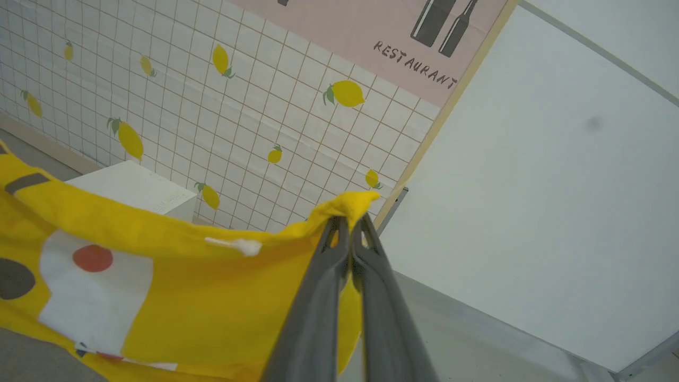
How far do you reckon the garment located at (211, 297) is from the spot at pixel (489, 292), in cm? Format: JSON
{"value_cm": 95.3}

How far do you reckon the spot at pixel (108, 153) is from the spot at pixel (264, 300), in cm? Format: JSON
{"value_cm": 85.5}

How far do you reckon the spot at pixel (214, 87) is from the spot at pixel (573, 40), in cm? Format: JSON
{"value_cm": 80.6}

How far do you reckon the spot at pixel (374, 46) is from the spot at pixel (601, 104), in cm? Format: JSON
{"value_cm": 56.9}

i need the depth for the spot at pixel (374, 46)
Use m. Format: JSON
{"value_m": 0.491}

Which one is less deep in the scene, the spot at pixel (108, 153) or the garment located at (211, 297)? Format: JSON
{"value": "garment located at (211, 297)"}

